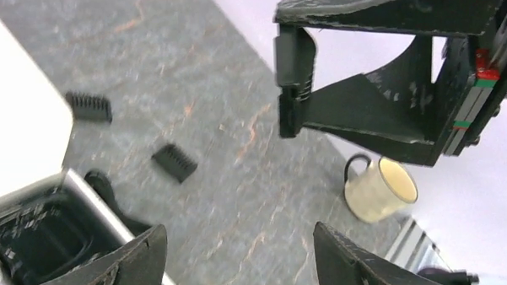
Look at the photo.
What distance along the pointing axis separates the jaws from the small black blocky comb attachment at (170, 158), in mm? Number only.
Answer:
220
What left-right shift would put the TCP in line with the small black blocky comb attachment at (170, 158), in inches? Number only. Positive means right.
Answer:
-3.6
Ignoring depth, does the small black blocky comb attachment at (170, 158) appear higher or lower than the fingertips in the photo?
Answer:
higher
